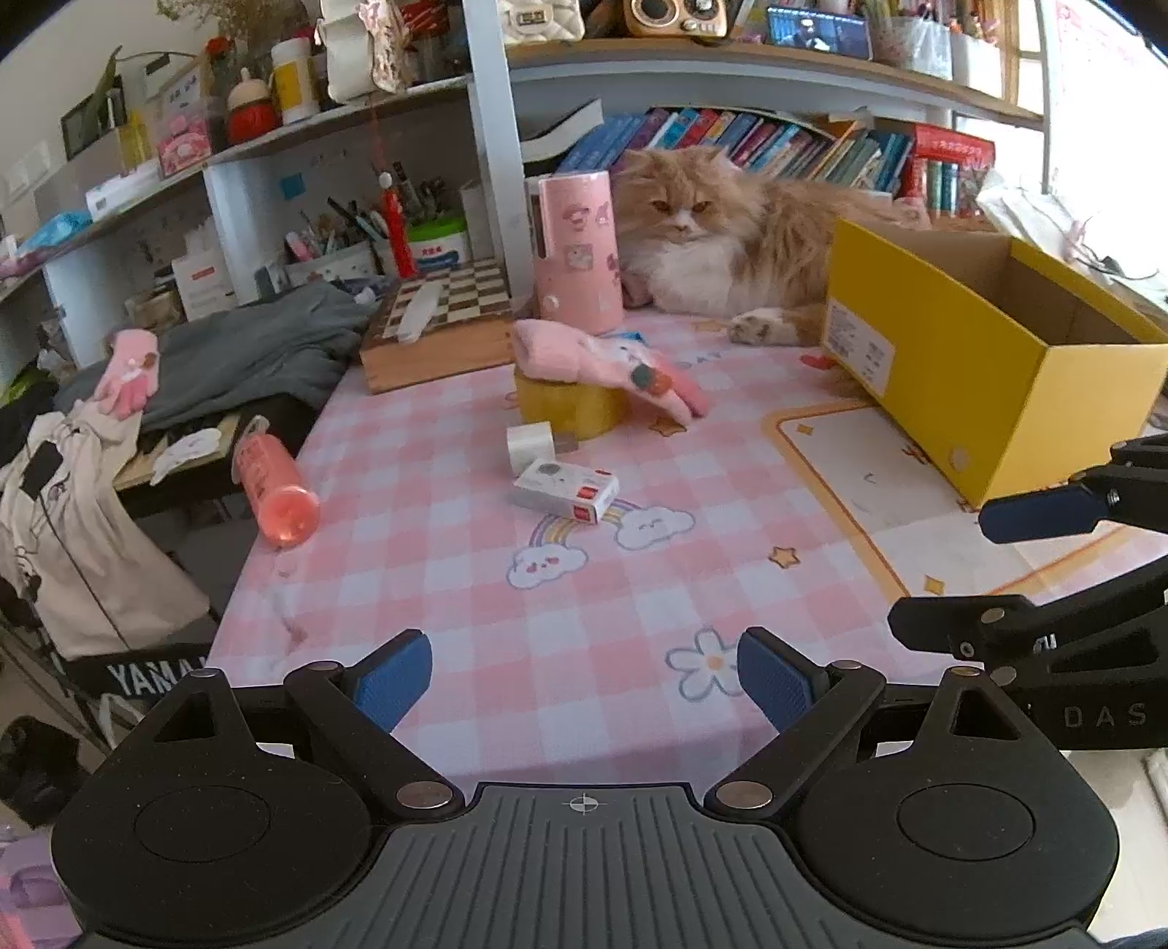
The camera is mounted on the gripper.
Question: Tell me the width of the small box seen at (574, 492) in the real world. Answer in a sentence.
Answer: I'd say 3.2 cm.

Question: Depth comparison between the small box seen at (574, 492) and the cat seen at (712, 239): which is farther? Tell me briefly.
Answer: Farther: the cat

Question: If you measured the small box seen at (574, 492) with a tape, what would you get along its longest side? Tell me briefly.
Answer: Roughly 5.8 cm.

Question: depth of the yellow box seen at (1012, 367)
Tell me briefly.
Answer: Estimated at 22.2 cm.

